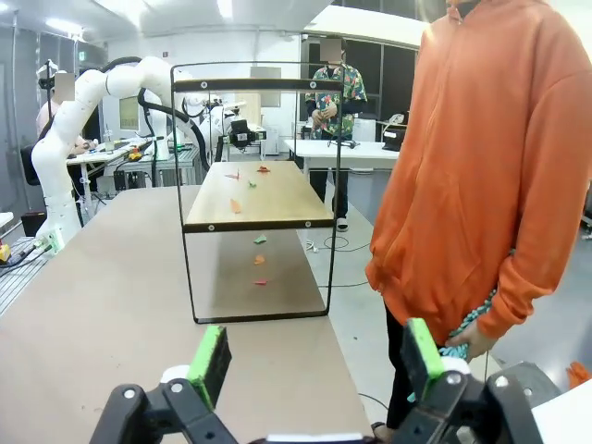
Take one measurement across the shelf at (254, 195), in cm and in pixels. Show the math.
Physical size ≈ 19.4 cm
Endpoints: (195, 198), (315, 193)
Size in pixels = √((315 - 195)² + (198 - 193)²) = 120 px
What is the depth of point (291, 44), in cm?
425.3
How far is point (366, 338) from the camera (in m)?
1.597
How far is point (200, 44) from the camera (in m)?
4.211
